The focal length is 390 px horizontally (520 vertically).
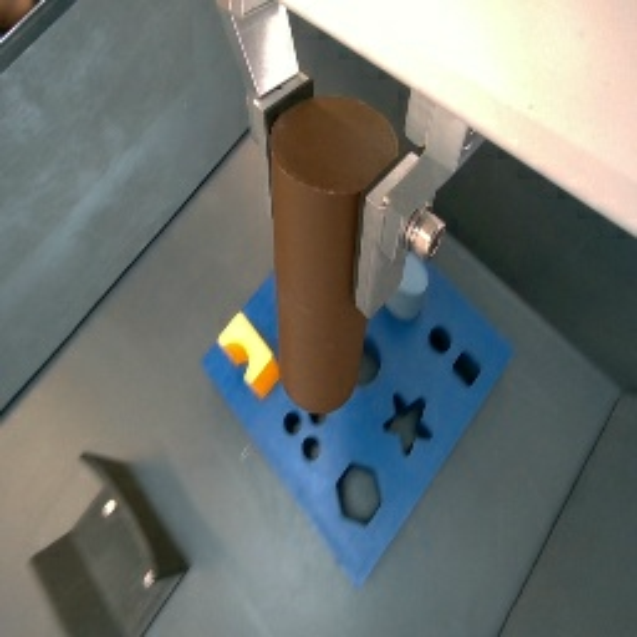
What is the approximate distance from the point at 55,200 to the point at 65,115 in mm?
76

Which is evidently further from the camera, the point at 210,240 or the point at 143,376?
the point at 210,240

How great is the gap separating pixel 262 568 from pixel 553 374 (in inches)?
13.68

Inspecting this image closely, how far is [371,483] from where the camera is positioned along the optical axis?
1.332 ft

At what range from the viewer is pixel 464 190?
1.416 ft

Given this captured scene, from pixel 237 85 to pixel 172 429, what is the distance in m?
0.354

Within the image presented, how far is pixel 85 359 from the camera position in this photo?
1.590 feet

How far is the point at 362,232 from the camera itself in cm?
12.1

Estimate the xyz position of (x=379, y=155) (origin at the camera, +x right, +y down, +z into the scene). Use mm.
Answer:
(22, -39, 125)

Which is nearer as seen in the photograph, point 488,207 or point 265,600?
point 265,600

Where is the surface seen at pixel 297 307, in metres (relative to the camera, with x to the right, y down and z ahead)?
(-0.005, -0.003, 0.147)

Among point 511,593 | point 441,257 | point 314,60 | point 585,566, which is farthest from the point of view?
point 314,60

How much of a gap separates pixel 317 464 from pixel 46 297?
0.369m

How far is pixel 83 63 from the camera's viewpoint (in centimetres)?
45.9

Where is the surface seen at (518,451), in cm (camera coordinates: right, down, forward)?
(21.6, 10.4, 40.2)

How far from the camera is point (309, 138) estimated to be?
13.0 cm

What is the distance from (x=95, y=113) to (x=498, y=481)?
0.559m

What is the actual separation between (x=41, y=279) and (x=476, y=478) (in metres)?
0.530

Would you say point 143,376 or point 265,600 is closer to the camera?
point 265,600

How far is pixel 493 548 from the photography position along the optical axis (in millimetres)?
380

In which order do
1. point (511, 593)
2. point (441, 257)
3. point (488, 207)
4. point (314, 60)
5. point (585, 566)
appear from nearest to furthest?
point (585, 566) → point (511, 593) → point (488, 207) → point (441, 257) → point (314, 60)

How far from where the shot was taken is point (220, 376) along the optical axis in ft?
1.335

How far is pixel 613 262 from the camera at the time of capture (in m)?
0.351
